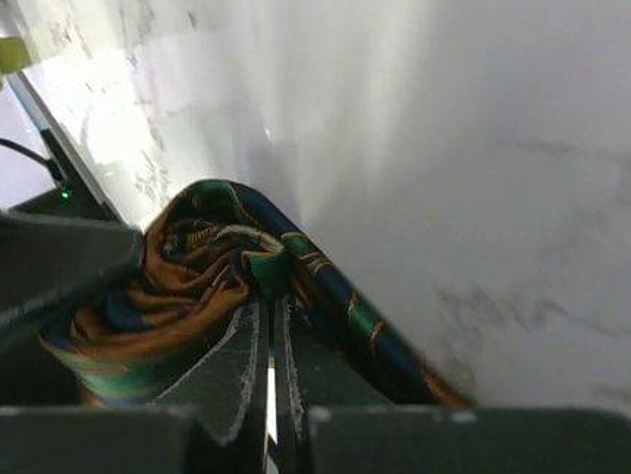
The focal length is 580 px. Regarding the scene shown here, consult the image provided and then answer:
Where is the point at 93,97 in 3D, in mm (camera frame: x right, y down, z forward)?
(-111, -70, 279)

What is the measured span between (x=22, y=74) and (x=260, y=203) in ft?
1.67

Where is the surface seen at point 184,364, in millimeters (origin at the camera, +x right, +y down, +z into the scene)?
(-30, 29, 131)

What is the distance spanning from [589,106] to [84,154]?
0.41 m

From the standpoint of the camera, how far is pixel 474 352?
96 millimetres

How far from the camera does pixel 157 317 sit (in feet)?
0.44

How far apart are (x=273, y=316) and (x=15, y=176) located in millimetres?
785

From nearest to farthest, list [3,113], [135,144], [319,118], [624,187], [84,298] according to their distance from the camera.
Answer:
[624,187] < [319,118] < [84,298] < [135,144] < [3,113]

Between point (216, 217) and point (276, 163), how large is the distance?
0.03 meters

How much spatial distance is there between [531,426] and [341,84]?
67mm

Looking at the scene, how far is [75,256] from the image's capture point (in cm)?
13.0

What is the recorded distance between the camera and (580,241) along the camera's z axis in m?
0.07

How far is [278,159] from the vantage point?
4.93 inches

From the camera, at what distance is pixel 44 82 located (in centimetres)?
41.1

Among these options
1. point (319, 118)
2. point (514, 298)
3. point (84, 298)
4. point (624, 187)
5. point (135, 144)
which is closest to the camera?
point (624, 187)

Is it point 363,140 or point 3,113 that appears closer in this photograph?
point 363,140

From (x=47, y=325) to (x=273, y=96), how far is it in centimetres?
7.3

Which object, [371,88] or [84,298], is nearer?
[371,88]

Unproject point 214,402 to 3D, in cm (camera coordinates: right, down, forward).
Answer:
(-1.4, 2.2, 7.7)

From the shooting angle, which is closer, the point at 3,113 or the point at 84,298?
the point at 84,298

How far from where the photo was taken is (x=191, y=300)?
5.39 inches

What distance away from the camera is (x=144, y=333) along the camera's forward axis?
13.0 centimetres

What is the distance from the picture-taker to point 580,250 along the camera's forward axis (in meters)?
0.07
